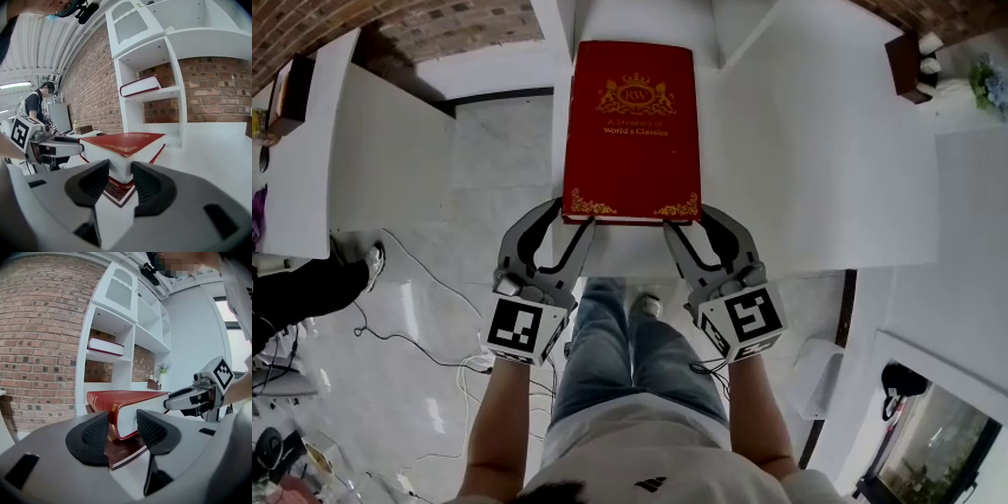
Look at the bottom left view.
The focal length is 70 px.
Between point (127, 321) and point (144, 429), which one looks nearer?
point (144, 429)

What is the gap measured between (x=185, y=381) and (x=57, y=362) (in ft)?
4.16

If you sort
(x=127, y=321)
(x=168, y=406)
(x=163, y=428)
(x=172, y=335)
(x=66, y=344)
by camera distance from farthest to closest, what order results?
1. (x=172, y=335)
2. (x=66, y=344)
3. (x=127, y=321)
4. (x=168, y=406)
5. (x=163, y=428)

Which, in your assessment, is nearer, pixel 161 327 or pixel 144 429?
pixel 144 429

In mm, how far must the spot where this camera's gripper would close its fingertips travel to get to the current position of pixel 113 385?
490

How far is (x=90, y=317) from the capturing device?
0.854ft

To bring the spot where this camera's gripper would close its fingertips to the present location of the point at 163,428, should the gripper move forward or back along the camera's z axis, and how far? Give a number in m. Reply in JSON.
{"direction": "back", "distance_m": 0.058}

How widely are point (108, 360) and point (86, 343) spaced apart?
8.20 inches

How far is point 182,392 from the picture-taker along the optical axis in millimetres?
148

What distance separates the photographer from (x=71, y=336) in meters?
0.44

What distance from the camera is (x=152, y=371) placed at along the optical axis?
1.13 meters

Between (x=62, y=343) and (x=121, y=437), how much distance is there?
0.66 meters

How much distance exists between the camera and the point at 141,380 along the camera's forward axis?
3.253 ft

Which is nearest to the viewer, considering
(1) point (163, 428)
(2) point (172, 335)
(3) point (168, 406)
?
(1) point (163, 428)

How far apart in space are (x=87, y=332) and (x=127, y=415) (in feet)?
1.12

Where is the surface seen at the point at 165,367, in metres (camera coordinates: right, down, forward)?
(0.499, -0.126, 0.871)

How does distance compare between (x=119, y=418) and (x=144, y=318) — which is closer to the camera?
(x=119, y=418)

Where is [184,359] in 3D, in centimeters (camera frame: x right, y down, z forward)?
(71.9, -22.8, 75.9)

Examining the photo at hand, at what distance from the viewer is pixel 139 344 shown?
2.555 ft

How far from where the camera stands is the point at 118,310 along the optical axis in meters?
0.32

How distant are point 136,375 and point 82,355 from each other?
728 millimetres

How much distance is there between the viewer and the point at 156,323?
696 mm

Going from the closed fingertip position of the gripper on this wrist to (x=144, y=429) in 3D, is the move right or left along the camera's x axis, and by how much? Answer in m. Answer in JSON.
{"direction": "right", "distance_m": 0.018}

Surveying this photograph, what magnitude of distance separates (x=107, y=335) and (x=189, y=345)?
37.62 inches

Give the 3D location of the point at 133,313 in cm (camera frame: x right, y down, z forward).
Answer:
(5.2, -41.6, 38.9)

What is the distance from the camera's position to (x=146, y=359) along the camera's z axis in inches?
39.81

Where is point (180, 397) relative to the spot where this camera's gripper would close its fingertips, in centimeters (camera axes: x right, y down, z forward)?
(10.5, -1.1, 2.0)
